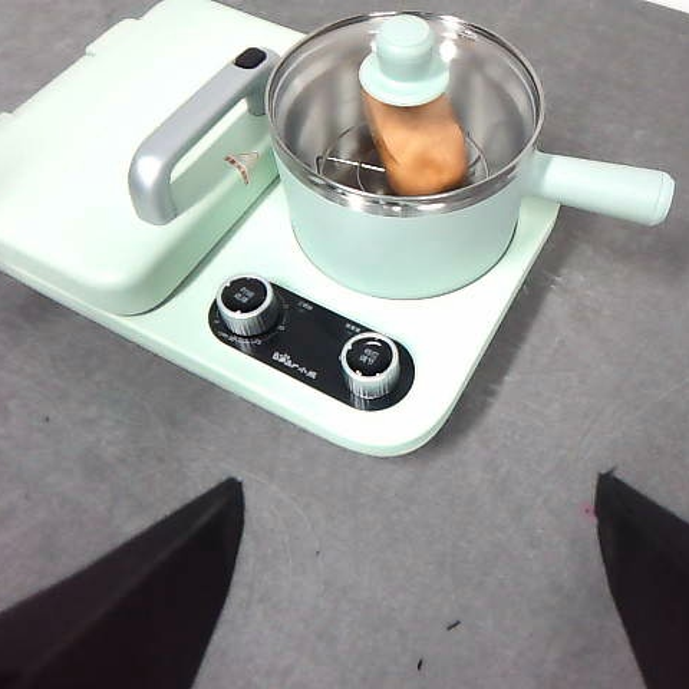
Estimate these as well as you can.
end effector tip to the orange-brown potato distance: 281 mm.
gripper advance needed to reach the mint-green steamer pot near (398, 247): 251 mm.
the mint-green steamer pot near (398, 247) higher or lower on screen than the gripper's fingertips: Higher.
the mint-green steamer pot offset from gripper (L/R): Left: 11 mm.
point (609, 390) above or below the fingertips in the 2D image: Above.
